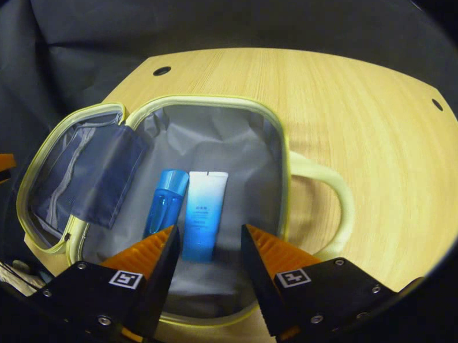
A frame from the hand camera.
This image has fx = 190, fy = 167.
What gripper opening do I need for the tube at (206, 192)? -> 3.9 cm, roughly.
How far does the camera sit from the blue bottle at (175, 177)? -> About 22.7 cm from the camera.
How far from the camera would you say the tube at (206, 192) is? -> That's 21.9 cm.
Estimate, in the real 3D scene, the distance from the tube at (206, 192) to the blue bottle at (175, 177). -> roughly 4.4 cm
